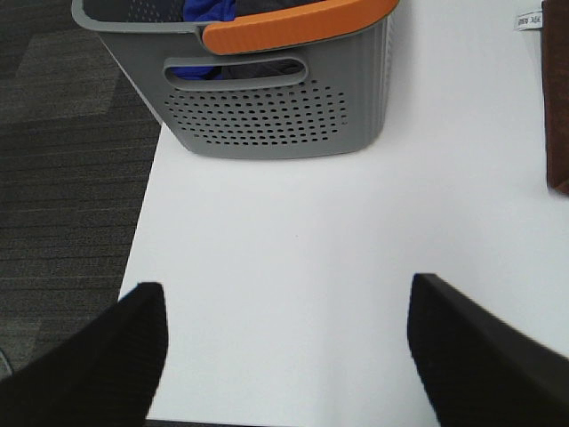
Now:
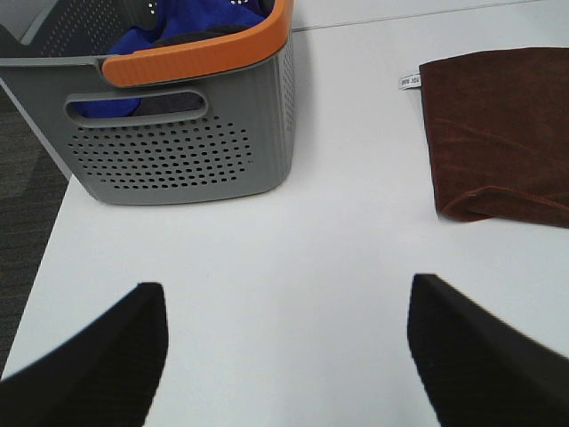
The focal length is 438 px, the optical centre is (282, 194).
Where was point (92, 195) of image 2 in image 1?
[185, 146]
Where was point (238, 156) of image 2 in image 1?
[332, 118]
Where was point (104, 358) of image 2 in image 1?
on the gripper
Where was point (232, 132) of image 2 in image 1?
[329, 96]
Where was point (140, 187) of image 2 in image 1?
[232, 143]
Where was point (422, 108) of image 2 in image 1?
[541, 55]
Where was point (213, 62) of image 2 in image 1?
[319, 29]
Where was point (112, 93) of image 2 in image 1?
[210, 59]
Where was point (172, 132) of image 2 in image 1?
[267, 96]
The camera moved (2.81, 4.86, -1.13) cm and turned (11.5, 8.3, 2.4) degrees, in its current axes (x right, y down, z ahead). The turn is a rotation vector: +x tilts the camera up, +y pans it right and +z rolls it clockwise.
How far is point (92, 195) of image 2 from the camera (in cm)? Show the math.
In image 1: (185, 146)
Lens distortion: small
Without the rotation = (185, 146) rotated by (-11.5, -8.3, -2.4) degrees = (116, 240)
Shift in y = 240 - 195 = 45 px
Pixels from centre = 240 - 194 = 46 px
Depth = (focal length * move down - pixels from centre * move ahead) / shift = (438 * 4.86 - 46 * (-1.13)) / 45 = (2128.68 - (-51.98)) / 45 = 2180.66 / 45 = 48.5 cm
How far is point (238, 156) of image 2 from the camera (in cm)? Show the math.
In image 1: (332, 118)
Lens distortion: small
Without the rotation = (332, 118) rotated by (-11.5, -8.3, -2.4) degrees = (267, 206)
Shift in y = 206 - 156 = 50 px
Pixels from centre = 206 - 194 = 12 px
Depth = (focal length * move down - pixels from centre * move ahead) / shift = (438 * 4.86 - 12 * (-1.13)) / 50 = (2128.68 - (-13.56)) / 50 = 2142.24 / 50 = 42.8 cm
